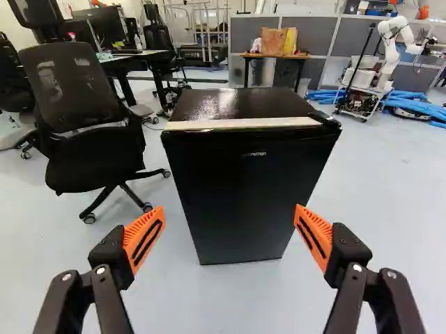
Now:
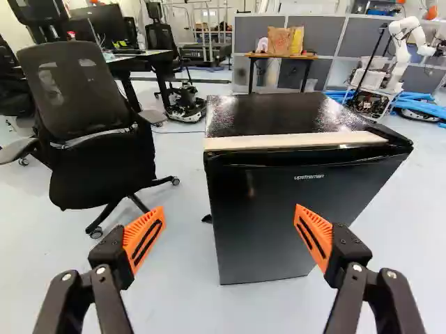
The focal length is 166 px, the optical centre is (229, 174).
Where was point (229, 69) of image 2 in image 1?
[227, 69]
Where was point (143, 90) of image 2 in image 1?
[143, 90]
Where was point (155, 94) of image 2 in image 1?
[154, 93]
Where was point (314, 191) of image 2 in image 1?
[264, 170]
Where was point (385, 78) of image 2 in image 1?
[375, 77]
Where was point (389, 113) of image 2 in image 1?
[381, 112]
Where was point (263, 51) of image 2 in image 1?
[257, 51]
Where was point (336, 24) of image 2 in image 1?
[329, 24]
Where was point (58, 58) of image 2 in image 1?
[55, 58]
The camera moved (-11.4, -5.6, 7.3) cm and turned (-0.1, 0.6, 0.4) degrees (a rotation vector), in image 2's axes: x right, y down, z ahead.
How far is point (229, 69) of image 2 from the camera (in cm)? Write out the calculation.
In image 1: (227, 69)
Lens distortion: small
Without the rotation = (227, 69) rotated by (0.1, -0.6, -0.4) degrees = (225, 69)
Parallax in x = 225 - 229 = -4 px, too small to triangulate
Depth by eye ~ 512.1 cm
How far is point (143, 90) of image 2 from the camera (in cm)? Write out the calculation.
In image 1: (143, 90)
Lens distortion: small
Without the rotation = (143, 90) rotated by (0.1, -0.6, -0.4) degrees = (140, 90)
Parallax in x = 140 - 143 = -3 px, too small to triangulate
Depth by eye ~ 343.6 cm
